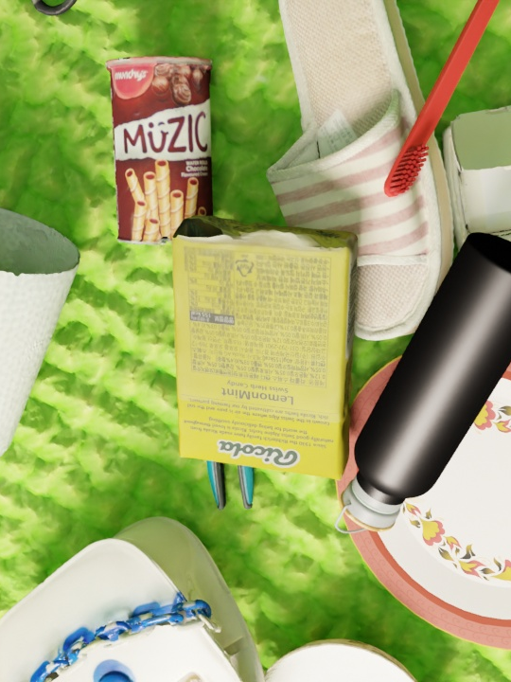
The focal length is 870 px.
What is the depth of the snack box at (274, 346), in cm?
59.1
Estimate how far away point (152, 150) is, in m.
0.561
